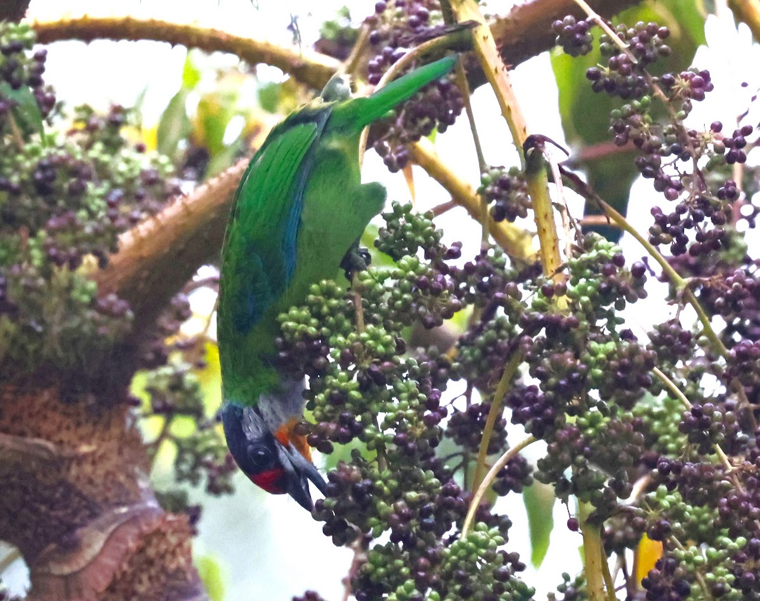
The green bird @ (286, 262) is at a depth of 51.6 centimeters.
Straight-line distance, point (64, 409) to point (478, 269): 21.0 centimeters.
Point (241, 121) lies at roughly 70.2 centimeters from the camera.
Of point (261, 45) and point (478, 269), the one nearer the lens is point (478, 269).
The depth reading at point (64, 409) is 55.7 centimeters.
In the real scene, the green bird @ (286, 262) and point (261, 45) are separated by 11.6 centimeters, point to point.
